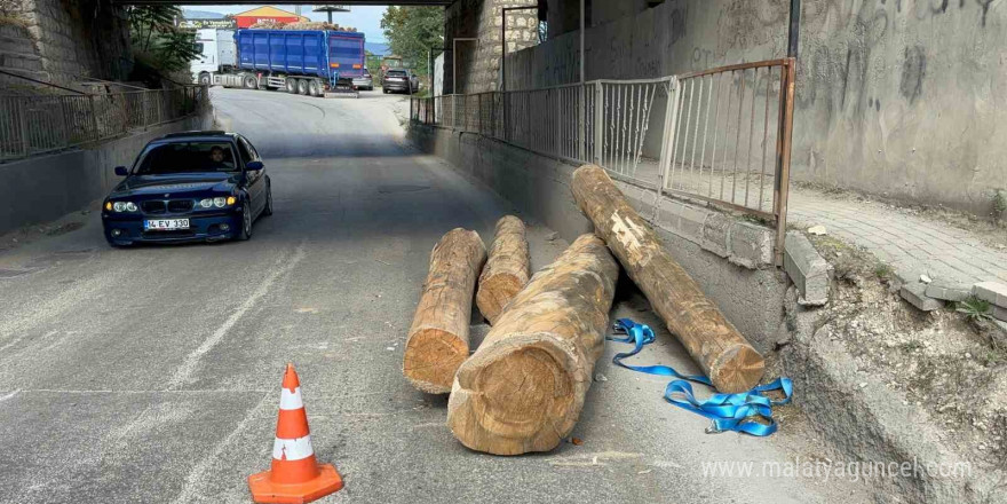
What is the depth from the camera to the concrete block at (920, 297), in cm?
457.4
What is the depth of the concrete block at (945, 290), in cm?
443.8
